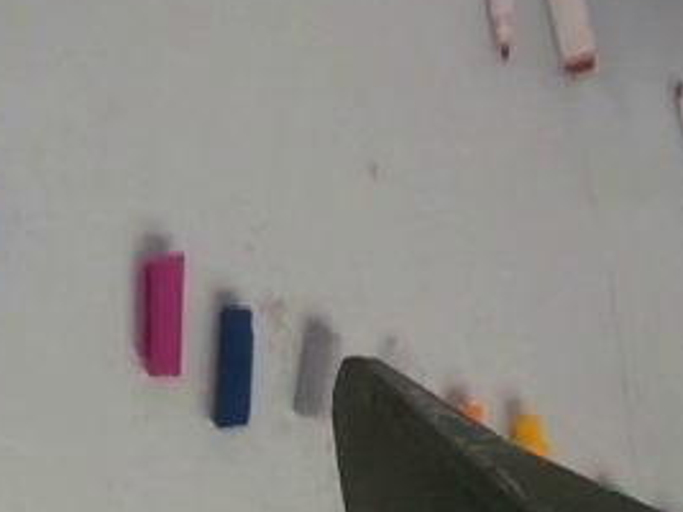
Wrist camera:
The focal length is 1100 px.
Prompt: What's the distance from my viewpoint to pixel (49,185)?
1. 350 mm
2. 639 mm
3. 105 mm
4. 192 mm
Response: 1

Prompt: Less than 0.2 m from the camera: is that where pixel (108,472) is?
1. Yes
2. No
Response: 2

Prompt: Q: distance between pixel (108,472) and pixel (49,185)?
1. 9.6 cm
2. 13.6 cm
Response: 1

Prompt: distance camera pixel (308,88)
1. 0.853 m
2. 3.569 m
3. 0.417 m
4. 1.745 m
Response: 3

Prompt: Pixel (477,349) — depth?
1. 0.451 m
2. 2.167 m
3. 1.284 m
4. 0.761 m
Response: 1

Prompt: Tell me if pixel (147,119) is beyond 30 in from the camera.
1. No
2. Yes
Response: 1

